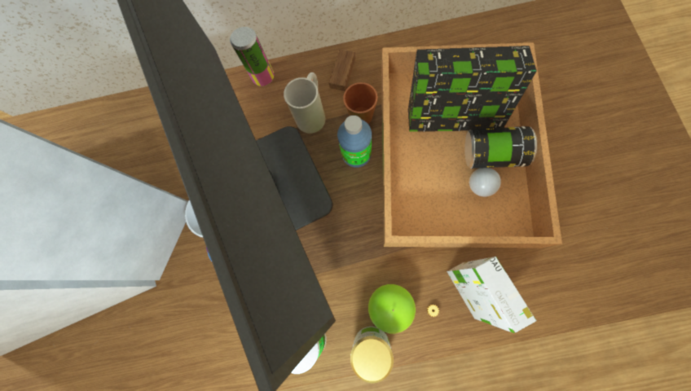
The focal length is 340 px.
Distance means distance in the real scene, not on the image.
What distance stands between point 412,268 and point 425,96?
1.067 feet

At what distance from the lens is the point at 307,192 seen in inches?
27.39

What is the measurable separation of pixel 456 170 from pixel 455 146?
0.177ft

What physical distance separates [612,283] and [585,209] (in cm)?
14.1

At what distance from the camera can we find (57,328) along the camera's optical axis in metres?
0.659

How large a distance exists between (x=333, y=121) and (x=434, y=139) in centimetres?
22.2

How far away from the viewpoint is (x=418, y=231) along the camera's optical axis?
667 millimetres

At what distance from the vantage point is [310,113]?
25.92 inches

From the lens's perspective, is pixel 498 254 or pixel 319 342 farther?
pixel 498 254

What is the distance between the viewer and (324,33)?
991 millimetres

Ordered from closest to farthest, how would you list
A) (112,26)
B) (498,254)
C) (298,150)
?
(498,254), (298,150), (112,26)

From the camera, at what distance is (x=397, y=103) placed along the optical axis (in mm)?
738

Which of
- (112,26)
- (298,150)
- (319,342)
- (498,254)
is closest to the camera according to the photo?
(319,342)

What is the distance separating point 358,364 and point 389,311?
0.326 ft

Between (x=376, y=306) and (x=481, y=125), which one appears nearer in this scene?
(x=376, y=306)

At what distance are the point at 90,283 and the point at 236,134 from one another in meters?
0.334

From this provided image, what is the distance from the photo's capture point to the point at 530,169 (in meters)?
0.659

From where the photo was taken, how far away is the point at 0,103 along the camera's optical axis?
100.3 cm

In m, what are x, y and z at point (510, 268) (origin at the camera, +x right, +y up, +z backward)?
(0.315, -0.139, -0.641)

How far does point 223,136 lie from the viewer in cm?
38.8

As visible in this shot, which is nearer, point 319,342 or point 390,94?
point 319,342

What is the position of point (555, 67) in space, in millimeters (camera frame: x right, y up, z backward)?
(460, 281, -736)

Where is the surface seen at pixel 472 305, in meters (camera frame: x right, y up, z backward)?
(0.222, -0.192, -0.590)
